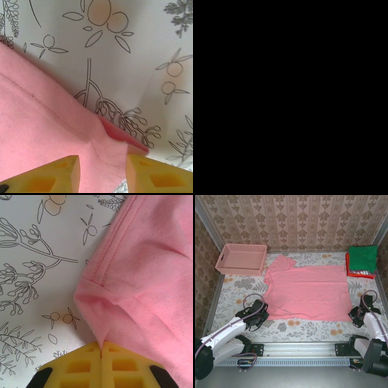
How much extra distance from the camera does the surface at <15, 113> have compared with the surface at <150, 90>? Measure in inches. 1.1
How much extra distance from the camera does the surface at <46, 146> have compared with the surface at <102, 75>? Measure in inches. 1.0
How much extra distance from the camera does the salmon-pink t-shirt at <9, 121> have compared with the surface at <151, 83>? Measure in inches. 1.3
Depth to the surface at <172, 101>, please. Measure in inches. 3.4
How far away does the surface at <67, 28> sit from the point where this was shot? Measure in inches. 3.5
